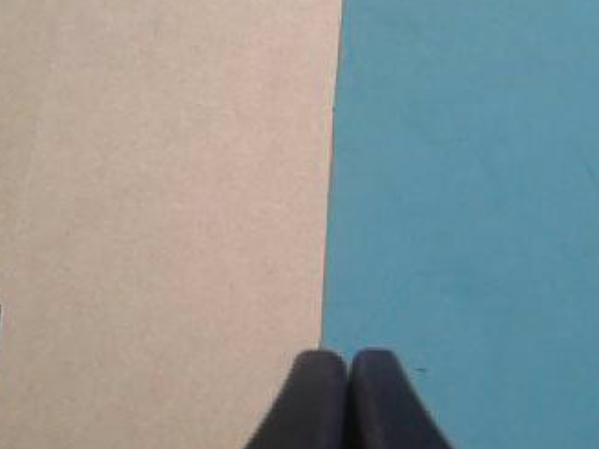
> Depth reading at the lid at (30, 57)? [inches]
About 12.4 inches.
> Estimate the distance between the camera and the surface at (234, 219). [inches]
The camera is 12.1 inches from the surface at (234, 219).
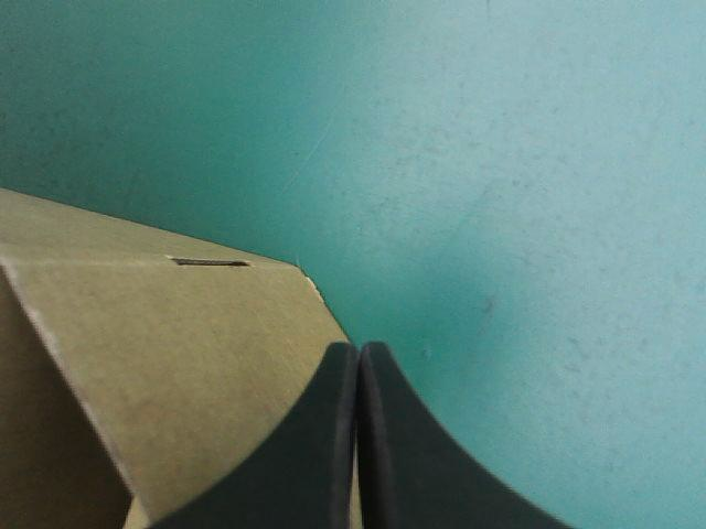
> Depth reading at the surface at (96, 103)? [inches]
About 11.8 inches.
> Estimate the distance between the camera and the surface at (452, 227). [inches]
The camera is 10.3 inches from the surface at (452, 227).
